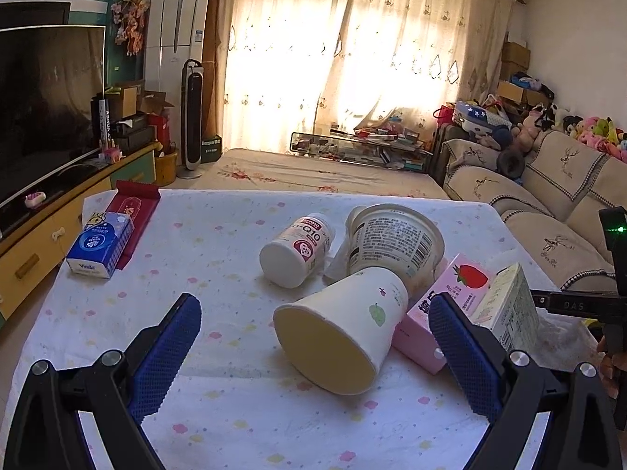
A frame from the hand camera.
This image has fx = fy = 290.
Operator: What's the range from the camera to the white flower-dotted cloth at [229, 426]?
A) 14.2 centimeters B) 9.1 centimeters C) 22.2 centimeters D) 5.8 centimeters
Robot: A
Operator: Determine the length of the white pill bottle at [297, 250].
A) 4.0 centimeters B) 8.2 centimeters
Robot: B
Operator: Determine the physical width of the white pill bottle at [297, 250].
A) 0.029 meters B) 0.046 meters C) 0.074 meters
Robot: B
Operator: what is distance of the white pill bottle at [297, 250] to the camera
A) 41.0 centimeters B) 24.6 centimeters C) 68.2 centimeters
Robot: B
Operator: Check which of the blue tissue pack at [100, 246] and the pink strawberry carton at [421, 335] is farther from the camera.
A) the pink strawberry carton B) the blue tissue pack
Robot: B
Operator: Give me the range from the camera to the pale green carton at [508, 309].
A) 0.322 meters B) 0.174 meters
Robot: B
